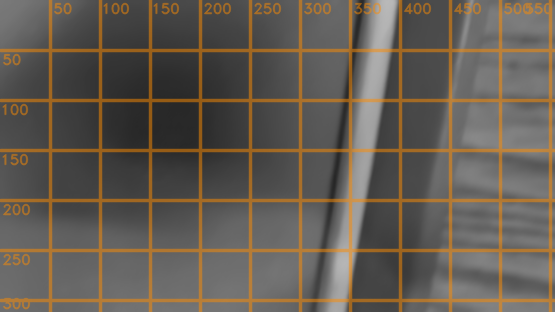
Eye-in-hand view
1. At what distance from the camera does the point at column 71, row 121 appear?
0.115 m
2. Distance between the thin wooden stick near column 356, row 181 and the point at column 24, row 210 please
0.080 m
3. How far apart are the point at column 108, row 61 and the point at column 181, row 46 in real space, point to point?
0.017 m
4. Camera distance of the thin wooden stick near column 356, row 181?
0.120 m
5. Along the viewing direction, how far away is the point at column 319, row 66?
0.119 m
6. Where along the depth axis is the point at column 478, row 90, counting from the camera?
0.129 m
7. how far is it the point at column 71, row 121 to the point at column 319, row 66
0.059 m
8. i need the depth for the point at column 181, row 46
0.115 m
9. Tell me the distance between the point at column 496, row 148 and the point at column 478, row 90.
0.015 m
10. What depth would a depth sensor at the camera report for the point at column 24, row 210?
0.118 m
